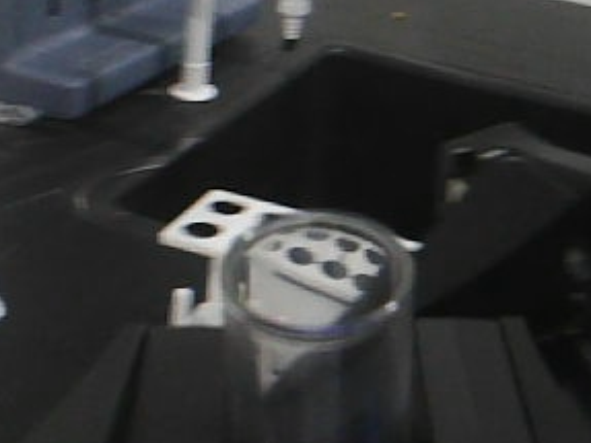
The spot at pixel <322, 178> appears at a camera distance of 122.2 centimeters.
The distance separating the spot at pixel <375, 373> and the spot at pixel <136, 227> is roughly 71.0 centimeters.
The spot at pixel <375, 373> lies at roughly 10.1 centimeters from the camera.
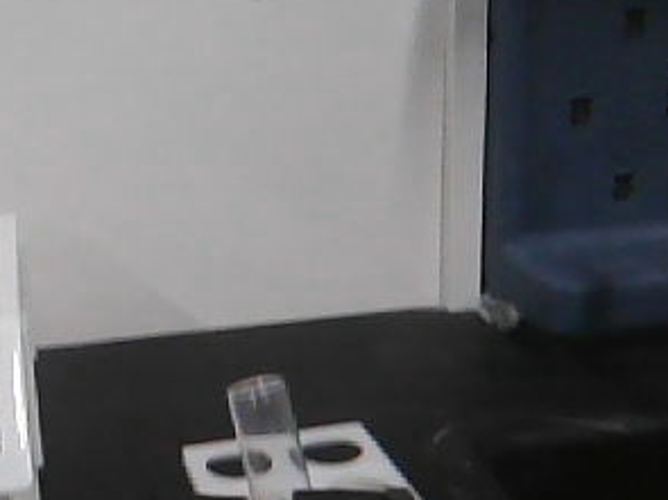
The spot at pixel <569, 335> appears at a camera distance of 74.3 centimeters.
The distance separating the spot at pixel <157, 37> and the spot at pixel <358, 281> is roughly 22.0 centimeters.
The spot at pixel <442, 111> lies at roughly 76.9 centimeters from the camera.
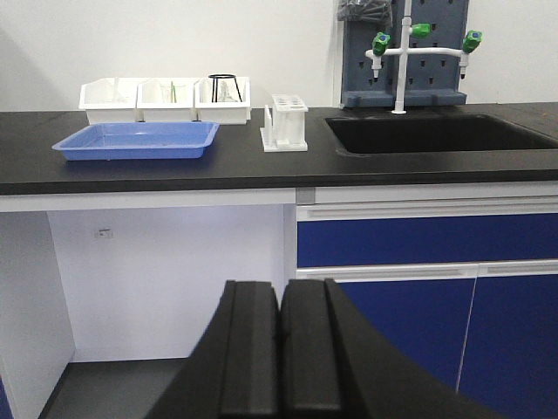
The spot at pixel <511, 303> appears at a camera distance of 94.4 centimeters.
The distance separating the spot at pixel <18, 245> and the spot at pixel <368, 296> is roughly 84.3 centimeters.
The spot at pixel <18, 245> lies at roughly 106.5 centimeters from the camera.
